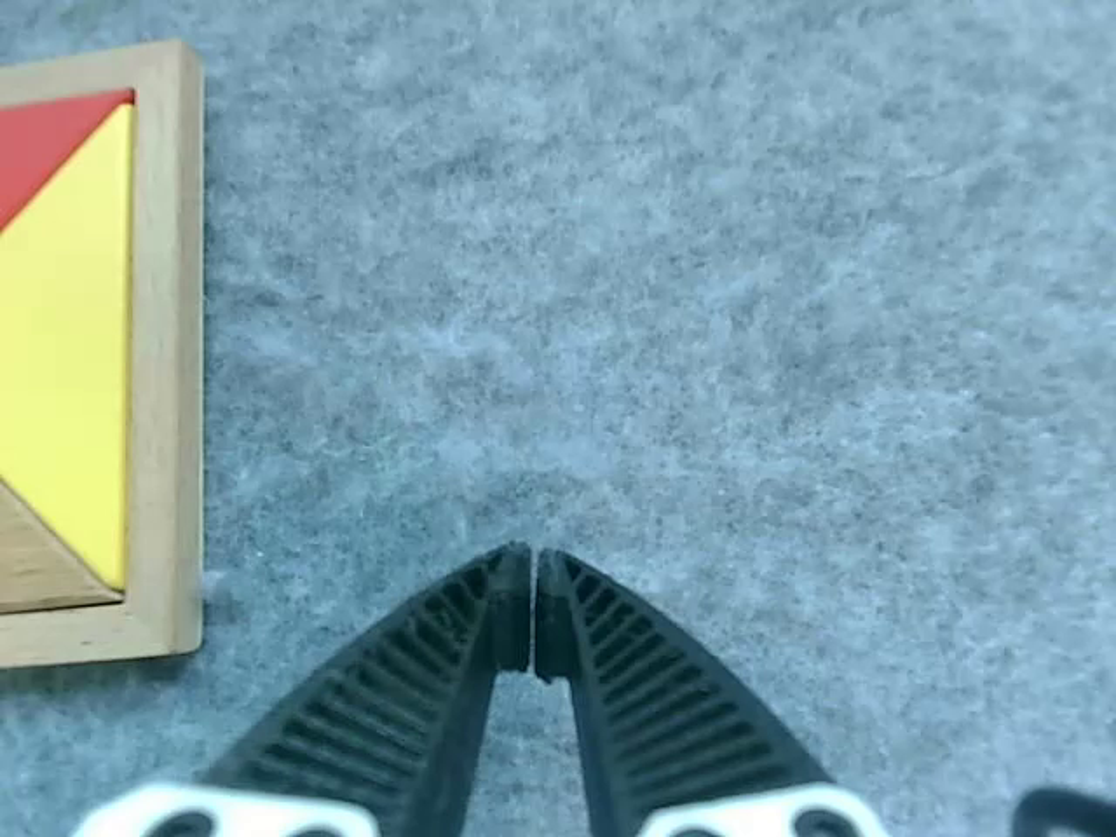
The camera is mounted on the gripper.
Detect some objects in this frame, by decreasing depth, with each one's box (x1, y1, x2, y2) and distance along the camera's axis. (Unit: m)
1. red triangle block: [0, 91, 134, 232], 0.152 m
2. wooden puzzle tray: [0, 42, 202, 666], 0.150 m
3. yellow triangle block: [0, 105, 133, 589], 0.147 m
4. wooden triangle block: [0, 481, 122, 614], 0.137 m

